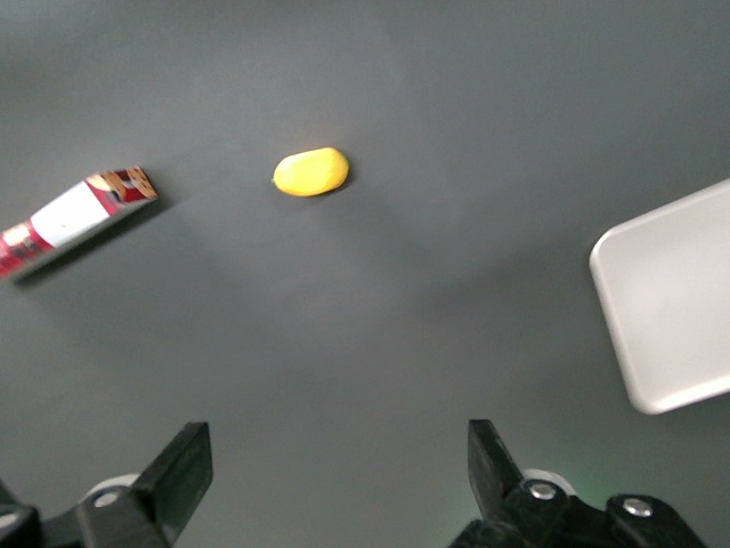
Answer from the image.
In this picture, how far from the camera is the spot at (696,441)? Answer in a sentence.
The distance from the camera to the spot at (696,441) is 621 millimetres.
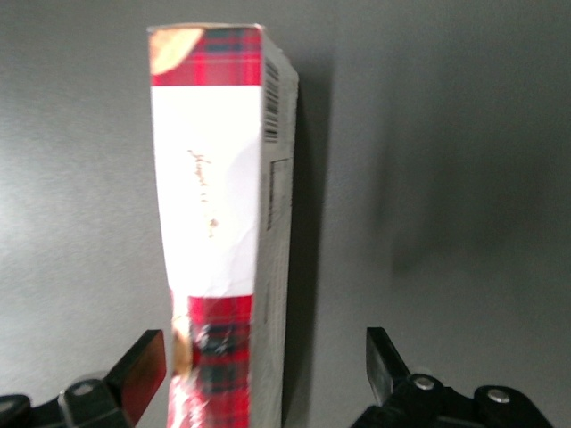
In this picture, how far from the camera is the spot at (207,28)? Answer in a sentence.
The distance from the camera to the spot at (207,28) is 102 millimetres.
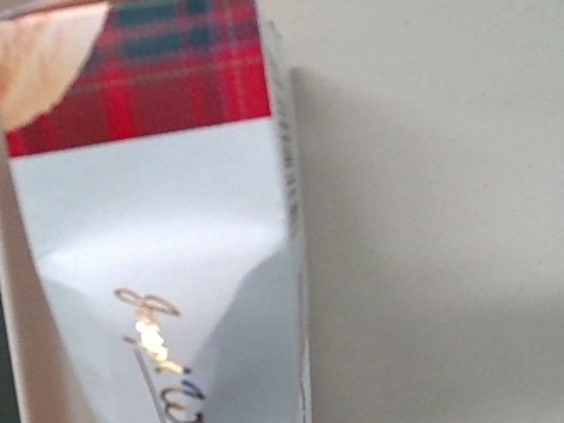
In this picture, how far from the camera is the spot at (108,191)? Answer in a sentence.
The distance from the camera to the spot at (108,191) is 91 millimetres.
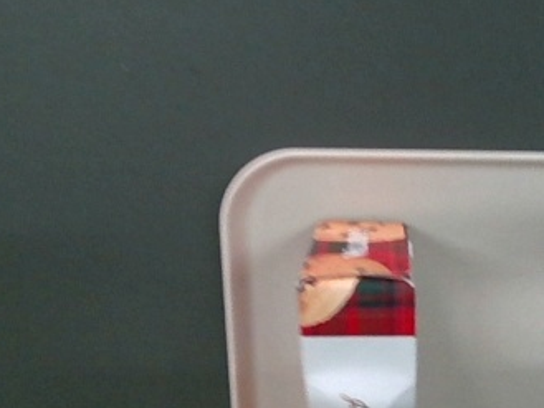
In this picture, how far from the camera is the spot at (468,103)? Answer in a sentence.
The distance from the camera to the spot at (468,103) is 257 millimetres.
